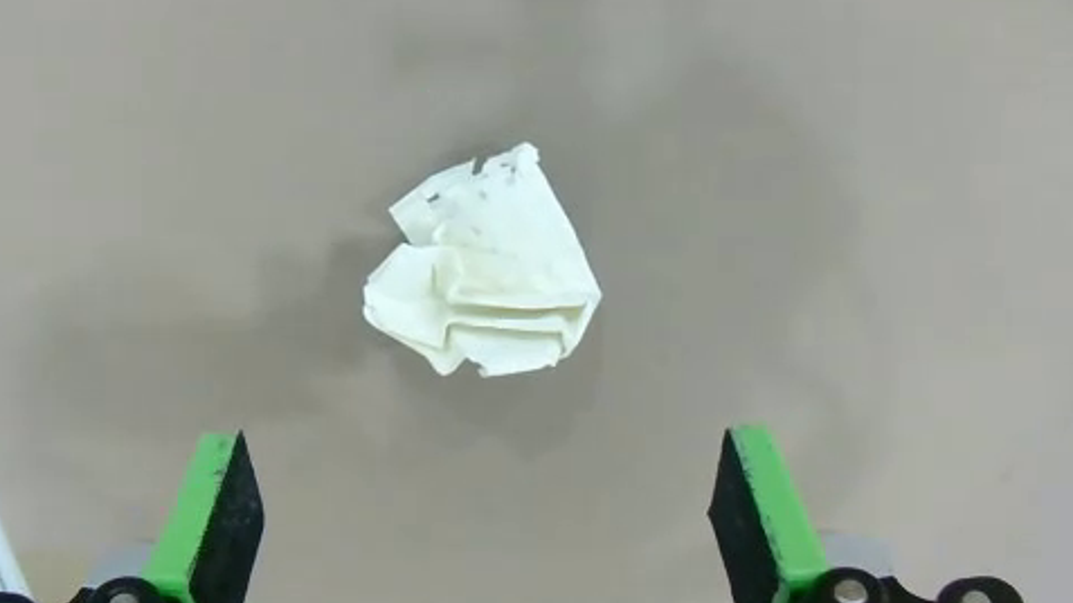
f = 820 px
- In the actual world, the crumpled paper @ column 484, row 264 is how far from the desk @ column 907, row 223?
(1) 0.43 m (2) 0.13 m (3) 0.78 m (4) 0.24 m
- (2) 0.13 m
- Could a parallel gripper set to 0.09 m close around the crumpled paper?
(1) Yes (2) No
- (1) Yes
